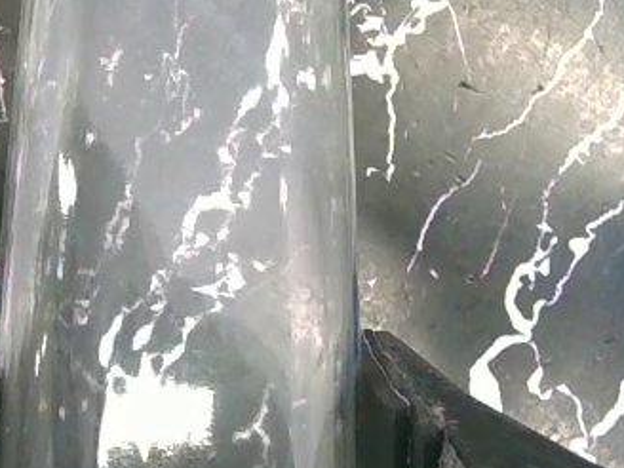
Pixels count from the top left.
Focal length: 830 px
Question: The surface at (314, 92) vs the surface at (583, 351): is the first one farther from the camera? Return a boolean.
Answer: false

Question: Roughly how far is the surface at (27, 402) from the surface at (398, 97) in the actual scene? Answer in metres.
Answer: 0.251

Question: Could you estimate how far the surface at (27, 402) is from the camera? Answer in metres.
Answer: 0.119

Question: If you measured straight from the surface at (457, 242) to the surface at (136, 295) with a ruler, what would you get? Answer in metres.
Answer: 0.240

Question: Looking at this photo, what's the depth of the surface at (136, 295)? Answer in metres.
Answer: 0.123

Question: At what distance from the camera does the surface at (457, 242) appear? Answer in metres.
Answer: 0.347

